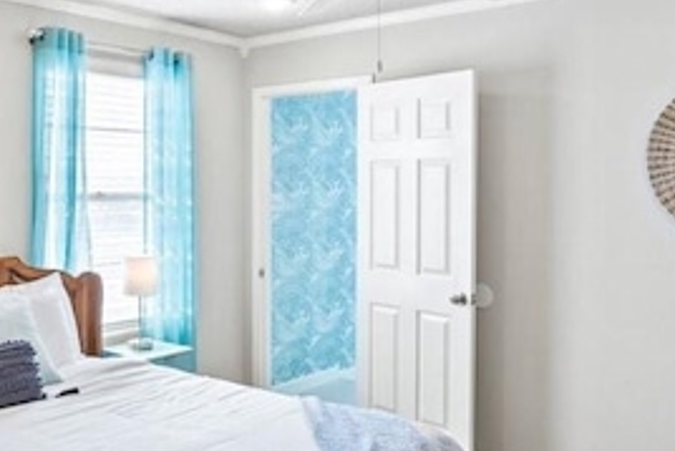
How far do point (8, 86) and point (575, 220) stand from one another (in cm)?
296

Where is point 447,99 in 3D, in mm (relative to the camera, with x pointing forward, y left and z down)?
(4261, -554, -674)

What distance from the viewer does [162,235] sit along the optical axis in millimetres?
4611

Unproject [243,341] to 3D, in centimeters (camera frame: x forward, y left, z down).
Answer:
(543, 67, 79)

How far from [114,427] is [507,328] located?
2419mm

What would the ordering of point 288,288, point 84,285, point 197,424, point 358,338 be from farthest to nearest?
point 288,288 > point 358,338 > point 84,285 > point 197,424

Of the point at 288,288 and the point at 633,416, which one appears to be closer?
the point at 633,416

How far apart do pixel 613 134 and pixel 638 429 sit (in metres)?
1.41

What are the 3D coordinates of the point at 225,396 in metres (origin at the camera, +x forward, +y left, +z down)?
(3.07, 0.45, 0.67)

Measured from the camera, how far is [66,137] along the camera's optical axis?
3.98 meters

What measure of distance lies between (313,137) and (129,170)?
1.83 meters

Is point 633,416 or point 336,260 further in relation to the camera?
point 336,260

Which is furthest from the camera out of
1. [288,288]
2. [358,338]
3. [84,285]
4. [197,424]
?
[288,288]

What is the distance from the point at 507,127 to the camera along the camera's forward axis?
4.37 meters

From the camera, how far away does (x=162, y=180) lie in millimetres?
4577

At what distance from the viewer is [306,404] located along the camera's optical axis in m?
3.03

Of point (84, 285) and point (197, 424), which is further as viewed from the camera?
point (84, 285)

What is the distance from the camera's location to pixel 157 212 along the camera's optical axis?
4577 millimetres

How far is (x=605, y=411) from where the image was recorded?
13.7 feet

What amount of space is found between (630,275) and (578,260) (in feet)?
0.81

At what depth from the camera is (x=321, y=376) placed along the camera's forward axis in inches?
241

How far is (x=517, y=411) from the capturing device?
14.5 ft
